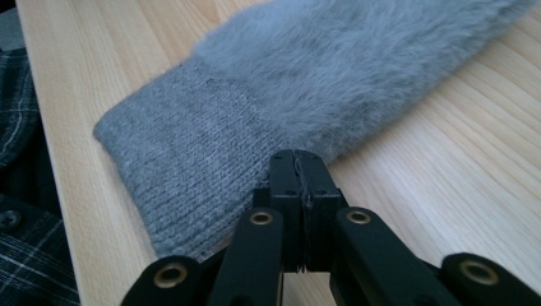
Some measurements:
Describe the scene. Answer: A black gripper reaches toward a grey knitted item with a fluffy section, lying on a light wooden surface. Dark checked fabric with a button is visible at the left edge.
Does the point at (482, 180) fall at a range of less than 5.5 centimeters from the camera? (Y/N) Answer: N
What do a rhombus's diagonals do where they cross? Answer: They bisect each other at right angles.
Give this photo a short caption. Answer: Gripper at a fluffy grey knit
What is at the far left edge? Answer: Dark checked fabric with a button
I want to know how far the point at (26, 255) is from the camera. I need it in centimeters. Answer: Approximately 17.4 centimeters
